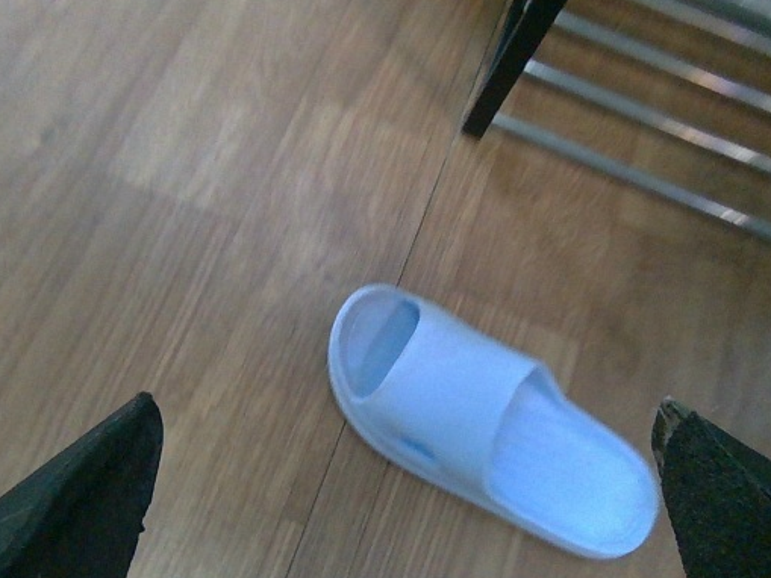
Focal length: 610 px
- Would the jaws have to travel up or down in the wrist-cam image to be aimed directly at the shoe rack seen at (x=538, y=8)?
= up
- How far do the fingertips need to slide left or right to match up with the shoe rack seen at (x=538, y=8) in cm? Round it.
= 11 right
- Estimate how far from the lens the shoe rack seen at (x=538, y=8) is. Use cm. Round it. Just the number.
= 38
